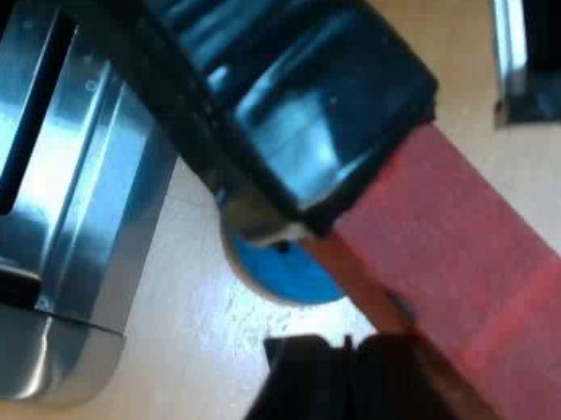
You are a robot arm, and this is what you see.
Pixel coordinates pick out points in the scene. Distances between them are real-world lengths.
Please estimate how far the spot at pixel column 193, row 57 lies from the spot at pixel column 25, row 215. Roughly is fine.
around 139 millimetres
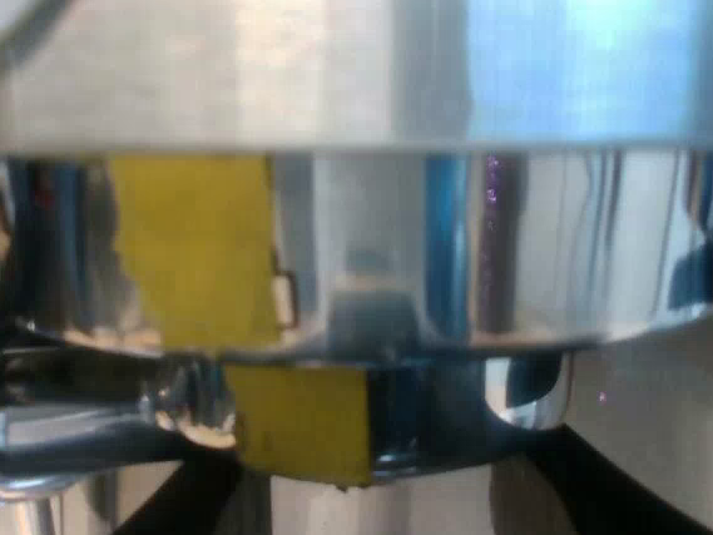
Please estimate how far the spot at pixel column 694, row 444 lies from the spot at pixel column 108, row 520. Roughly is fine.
around 132 millimetres
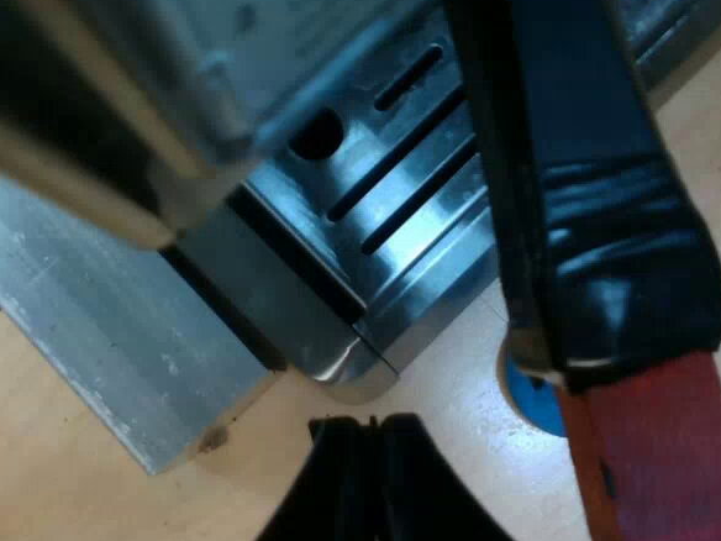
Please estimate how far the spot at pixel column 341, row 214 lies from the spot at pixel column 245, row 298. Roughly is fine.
around 42 millimetres
